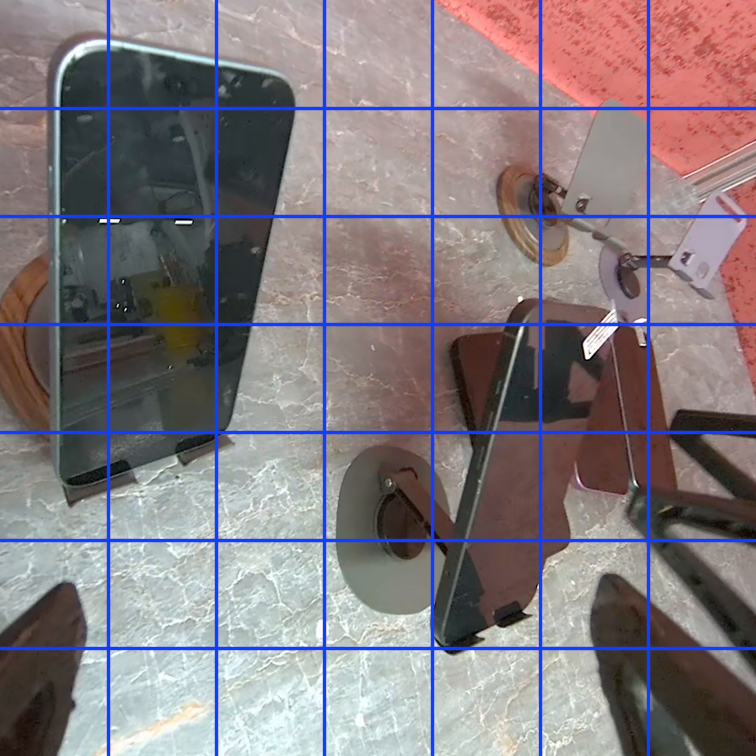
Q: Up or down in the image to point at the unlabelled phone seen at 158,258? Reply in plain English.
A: Direction: up.
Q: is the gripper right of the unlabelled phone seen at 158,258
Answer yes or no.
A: Yes
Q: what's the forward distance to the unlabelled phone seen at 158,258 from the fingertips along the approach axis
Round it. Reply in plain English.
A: Approximately 9 cm.
